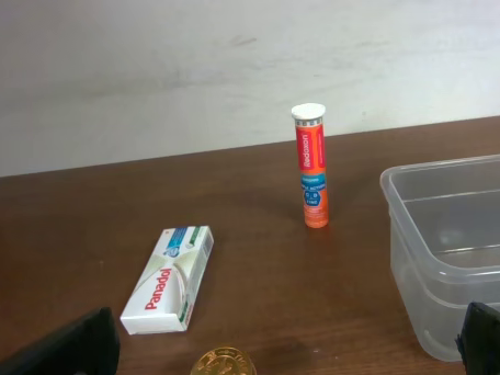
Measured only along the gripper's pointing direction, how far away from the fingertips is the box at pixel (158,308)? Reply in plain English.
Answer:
The box at pixel (158,308) lies ahead of the gripper tips, along the gripper axis, by 15.3 centimetres.
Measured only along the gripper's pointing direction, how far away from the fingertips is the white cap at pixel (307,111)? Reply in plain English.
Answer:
The white cap at pixel (307,111) lies ahead of the gripper tips, along the gripper axis, by 27.2 centimetres.
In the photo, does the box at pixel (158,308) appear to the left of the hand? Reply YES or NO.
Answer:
YES
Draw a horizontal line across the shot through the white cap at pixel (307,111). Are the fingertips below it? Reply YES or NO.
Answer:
YES.
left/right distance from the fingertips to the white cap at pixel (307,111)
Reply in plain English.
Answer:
Relative to the jaws, the side-to-side position of the white cap at pixel (307,111) is 1.4 centimetres to the right.
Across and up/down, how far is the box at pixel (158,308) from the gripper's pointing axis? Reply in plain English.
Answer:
The alignment correction needed for the box at pixel (158,308) in the gripper's own frame is 11.1 centimetres to the left and 14.0 centimetres down.
